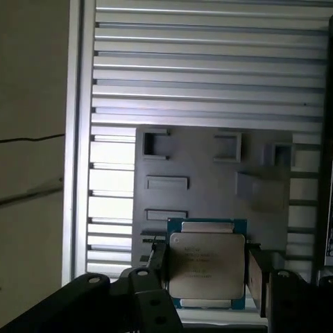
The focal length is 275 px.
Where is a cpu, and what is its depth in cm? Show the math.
Position in the image: (206, 266)
Edge pixels: (206, 307), (207, 220)
Size in pixels = sqrt((207 - 206)**2 + (307 - 220)**2) = 87 px
Real size ~ 5.0 cm
Depth = focal length * real size / size in pixels = 275 * 5.0 / 87 = 15.8 cm
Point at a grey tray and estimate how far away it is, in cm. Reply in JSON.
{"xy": [198, 167], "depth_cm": 38.2}
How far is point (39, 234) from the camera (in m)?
1.263
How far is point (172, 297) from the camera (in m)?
0.157
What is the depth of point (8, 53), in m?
1.228
